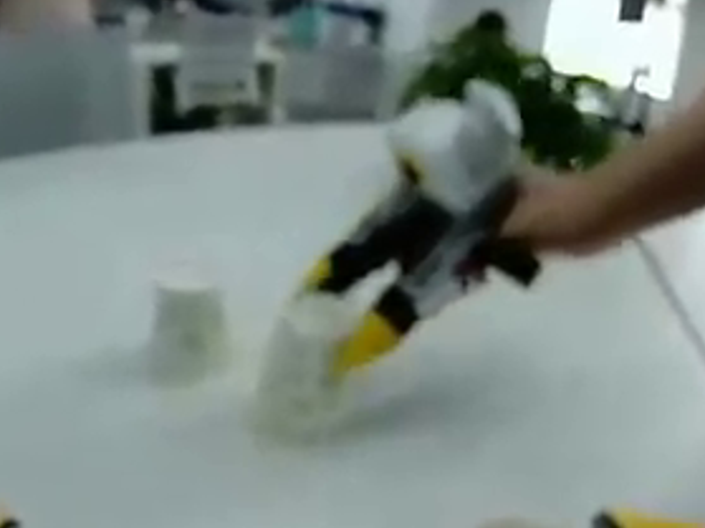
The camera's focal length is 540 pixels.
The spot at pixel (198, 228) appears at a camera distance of 70.2 centimetres.
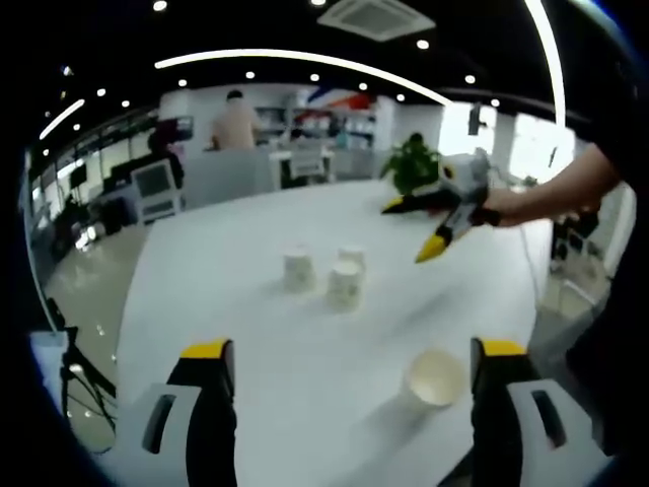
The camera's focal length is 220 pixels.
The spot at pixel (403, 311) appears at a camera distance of 40.4 centimetres.
